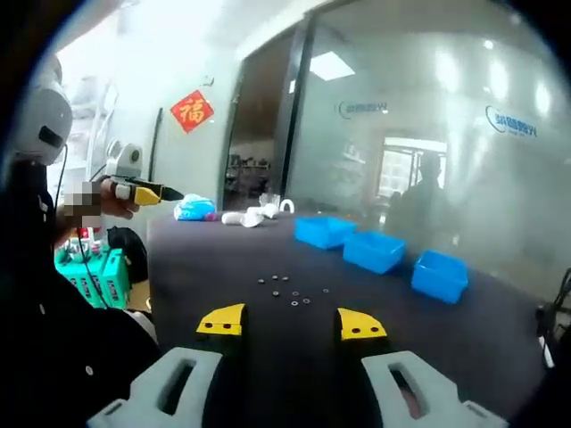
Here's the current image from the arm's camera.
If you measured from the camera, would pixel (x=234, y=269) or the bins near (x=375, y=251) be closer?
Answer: Pixel (x=234, y=269)
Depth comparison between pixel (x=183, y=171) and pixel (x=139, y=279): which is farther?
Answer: Pixel (x=183, y=171)
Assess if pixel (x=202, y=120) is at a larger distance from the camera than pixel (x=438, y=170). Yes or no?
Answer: Yes
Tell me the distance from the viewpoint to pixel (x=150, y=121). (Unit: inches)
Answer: 44.9 in
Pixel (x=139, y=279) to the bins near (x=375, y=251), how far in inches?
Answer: 64.1 in
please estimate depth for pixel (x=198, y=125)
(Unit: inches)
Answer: 56.4 in
